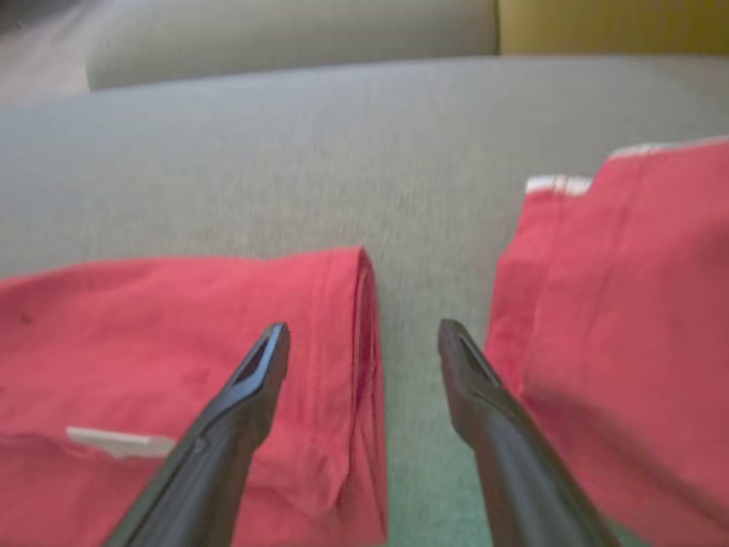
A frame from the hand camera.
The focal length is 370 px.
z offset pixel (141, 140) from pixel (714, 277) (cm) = 16.3
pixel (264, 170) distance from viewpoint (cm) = 23.3
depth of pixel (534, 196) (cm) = 18.2
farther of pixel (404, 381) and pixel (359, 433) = pixel (404, 381)
